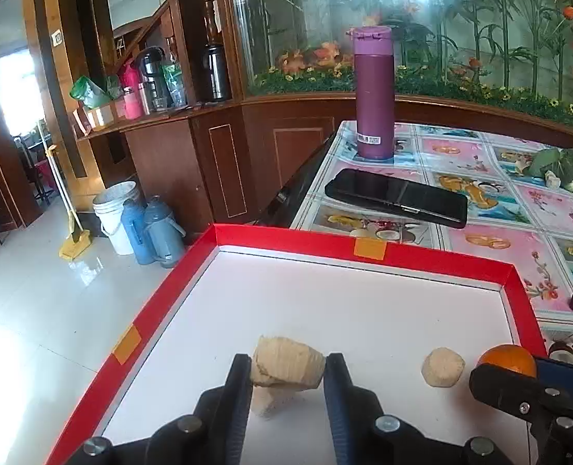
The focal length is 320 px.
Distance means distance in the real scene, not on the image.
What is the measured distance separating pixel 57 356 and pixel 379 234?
151.6 cm

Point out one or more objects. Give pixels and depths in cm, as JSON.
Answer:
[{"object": "red box", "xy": [364, 249], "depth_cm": 24.4}, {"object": "pale chunk", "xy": [288, 362], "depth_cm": 10.9}]

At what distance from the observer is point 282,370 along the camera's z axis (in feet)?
0.35

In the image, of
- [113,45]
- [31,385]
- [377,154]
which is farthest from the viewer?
[113,45]

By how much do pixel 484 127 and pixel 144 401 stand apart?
4.564ft

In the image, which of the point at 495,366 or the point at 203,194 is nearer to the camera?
the point at 495,366

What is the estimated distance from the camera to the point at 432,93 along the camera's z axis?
116.5 cm

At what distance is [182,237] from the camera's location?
1.68 m

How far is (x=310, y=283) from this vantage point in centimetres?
23.9

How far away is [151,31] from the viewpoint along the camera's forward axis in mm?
1492

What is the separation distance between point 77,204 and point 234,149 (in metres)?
1.31

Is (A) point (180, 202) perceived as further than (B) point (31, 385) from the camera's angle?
Yes

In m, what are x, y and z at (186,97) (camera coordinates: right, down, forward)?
(-0.482, -0.678, 1.418)

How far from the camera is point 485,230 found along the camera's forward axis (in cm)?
30.0

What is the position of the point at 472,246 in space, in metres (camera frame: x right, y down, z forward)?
(0.186, 0.008, 0.280)

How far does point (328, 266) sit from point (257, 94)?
132.4cm

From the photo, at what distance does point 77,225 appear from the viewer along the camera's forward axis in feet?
6.21

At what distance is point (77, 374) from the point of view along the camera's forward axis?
40.62 inches
